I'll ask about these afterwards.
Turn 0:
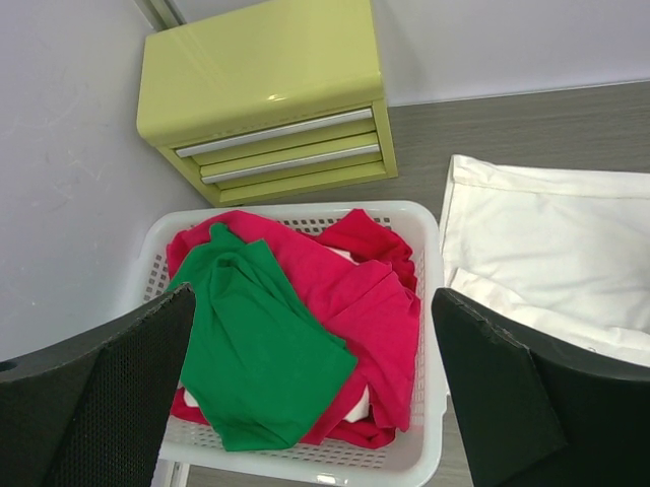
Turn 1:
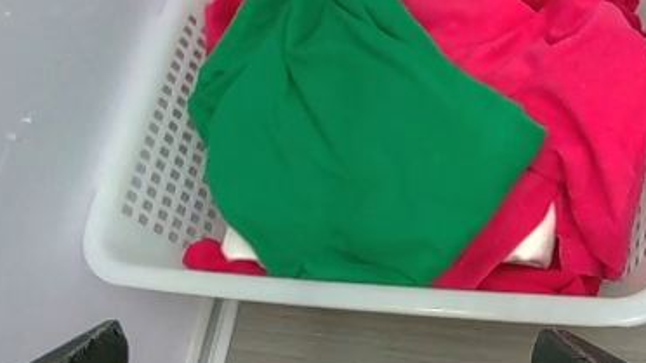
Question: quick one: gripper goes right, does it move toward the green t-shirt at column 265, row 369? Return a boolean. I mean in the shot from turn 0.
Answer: False

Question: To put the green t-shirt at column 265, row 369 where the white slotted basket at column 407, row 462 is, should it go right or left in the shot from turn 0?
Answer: Right

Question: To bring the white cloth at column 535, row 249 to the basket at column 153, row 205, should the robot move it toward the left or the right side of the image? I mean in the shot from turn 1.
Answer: Left

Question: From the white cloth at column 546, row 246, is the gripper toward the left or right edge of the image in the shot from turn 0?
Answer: Left

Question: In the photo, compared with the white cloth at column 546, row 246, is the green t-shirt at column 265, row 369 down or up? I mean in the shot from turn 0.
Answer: Down

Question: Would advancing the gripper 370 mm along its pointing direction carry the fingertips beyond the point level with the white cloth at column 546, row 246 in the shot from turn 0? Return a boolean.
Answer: True

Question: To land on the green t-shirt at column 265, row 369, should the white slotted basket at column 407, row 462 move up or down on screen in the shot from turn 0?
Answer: Up

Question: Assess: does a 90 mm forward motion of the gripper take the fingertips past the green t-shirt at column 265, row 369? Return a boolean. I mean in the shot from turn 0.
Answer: True

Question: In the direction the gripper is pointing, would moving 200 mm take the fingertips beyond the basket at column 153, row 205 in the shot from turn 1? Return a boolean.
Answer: False

